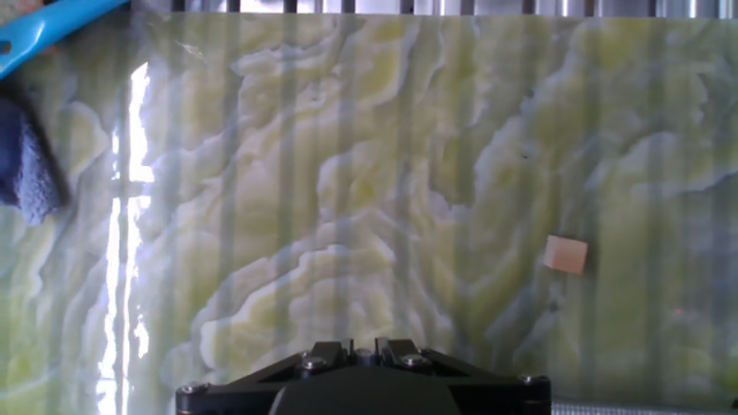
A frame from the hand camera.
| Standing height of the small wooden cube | 18 millimetres |
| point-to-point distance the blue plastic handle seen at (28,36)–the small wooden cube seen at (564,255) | 337 millimetres |
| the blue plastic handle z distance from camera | 304 millimetres |
